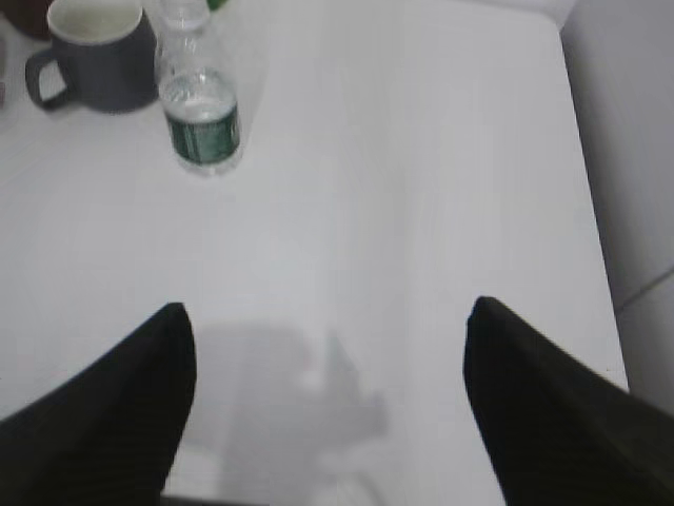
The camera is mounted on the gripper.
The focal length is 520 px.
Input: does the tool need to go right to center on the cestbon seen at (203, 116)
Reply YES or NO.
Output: NO
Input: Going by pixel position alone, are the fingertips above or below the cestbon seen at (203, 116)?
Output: below
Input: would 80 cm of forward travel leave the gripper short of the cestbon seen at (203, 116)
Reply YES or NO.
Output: NO
